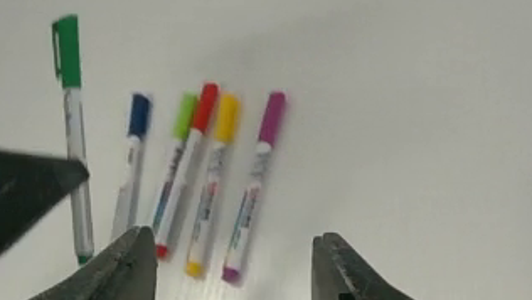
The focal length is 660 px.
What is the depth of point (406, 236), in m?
0.391
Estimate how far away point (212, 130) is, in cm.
50.0
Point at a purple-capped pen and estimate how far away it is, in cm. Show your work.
Position in the image: (275, 105)
Edges: (229, 282), (278, 91)
Apparent span = sqrt((278 - 229)^2 + (282 - 91)^2) = 197 px
Real span ≈ 14.2 cm
Depth = focal length * real span / apparent span = 660 * 14.2 / 197 = 47.6 cm
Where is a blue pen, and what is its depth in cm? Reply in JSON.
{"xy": [140, 105], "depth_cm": 54.0}
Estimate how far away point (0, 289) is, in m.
0.522
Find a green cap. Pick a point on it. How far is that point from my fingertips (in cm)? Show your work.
Where the fingertips would meet: pixel (246, 238), depth ≈ 14.9 cm
Green cap: pixel (66, 29), depth ≈ 36.6 cm
Forward = object depth - fingertip depth = 36.6 - 14.9 = 21.7 cm
Right of the fingertips ≈ -10.4 cm
Down from the fingertips ≈ -9.1 cm
Total distance = sqrt(forward^2 + right^2 + down^2) = sqrt(21.7^2 + (-10.4)^2 + (-9.1)^2) = 25.7 cm
